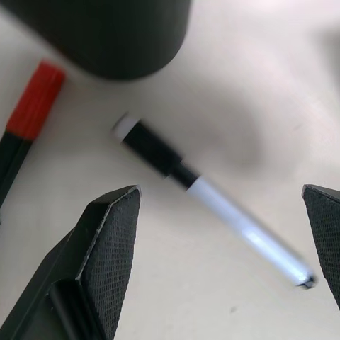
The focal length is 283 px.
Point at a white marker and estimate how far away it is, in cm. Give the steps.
Position in the image: (207, 200)
Opposite edges: (118, 120), (315, 283)
Size in the image = sqrt((315 - 118)**2 + (283 - 120)**2) = 256 px
Real size ~ 11.7 cm
Depth = focal length * real size / size in the image = 283 * 11.7 / 256 = 12.9 cm
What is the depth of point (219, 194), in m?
0.128
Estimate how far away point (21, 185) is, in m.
0.124
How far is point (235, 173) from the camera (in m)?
0.129
